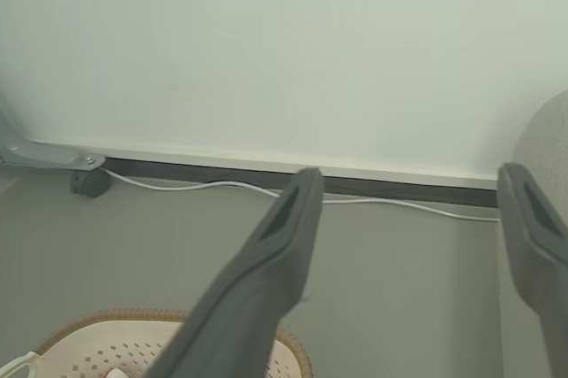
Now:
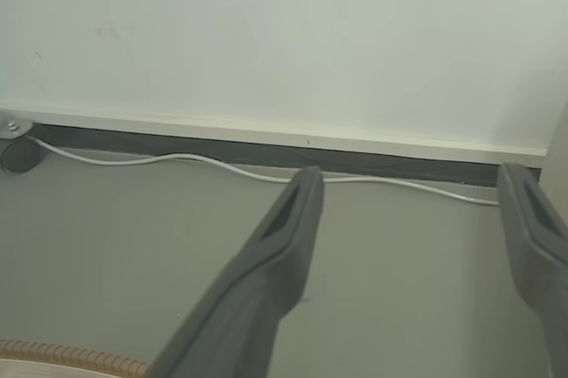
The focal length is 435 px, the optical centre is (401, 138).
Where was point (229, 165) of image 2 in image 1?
[263, 190]
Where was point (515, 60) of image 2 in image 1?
[483, 111]
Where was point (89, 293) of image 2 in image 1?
[165, 288]
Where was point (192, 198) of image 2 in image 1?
[236, 216]
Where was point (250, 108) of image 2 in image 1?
[283, 146]
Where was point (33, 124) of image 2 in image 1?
[106, 158]
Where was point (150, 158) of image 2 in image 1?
[199, 184]
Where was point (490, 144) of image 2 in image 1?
[467, 172]
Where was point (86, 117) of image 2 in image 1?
[149, 153]
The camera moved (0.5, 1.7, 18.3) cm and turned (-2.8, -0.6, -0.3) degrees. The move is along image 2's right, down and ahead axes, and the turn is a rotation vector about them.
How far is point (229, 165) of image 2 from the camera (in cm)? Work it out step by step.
In image 1: (263, 190)
Lens distortion: small
Corrected for the turn = (263, 190) rotated by (2.8, 0.6, 0.3) degrees = (268, 168)
Shift in x = 268 − 229 = 39 px
Pixels from centre = 268 − 401 = -133 px
Depth = (focal length × move right − pixels from centre × move ahead) / shift = (435 × 0.5 − (-133) × 18.3) / 39 = (217.5 − (-2433.9)) / 39 = 2651.4 / 39 = 68.0 cm
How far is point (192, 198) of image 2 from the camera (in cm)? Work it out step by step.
In image 1: (236, 216)
Lens distortion: small
Corrected for the turn = (236, 216) rotated by (2.8, 0.6, 0.3) degrees = (242, 193)
Shift in x = 242 − 192 = 50 px
Pixels from centre = 242 − 401 = -159 px
Depth = (focal length × move right − pixels from centre × move ahead) / shift = (435 × 0.5 − (-159) × 18.3) / 50 = (217.5 − (-2909.7)) / 50 = 3127.2 / 50 = 62.5 cm
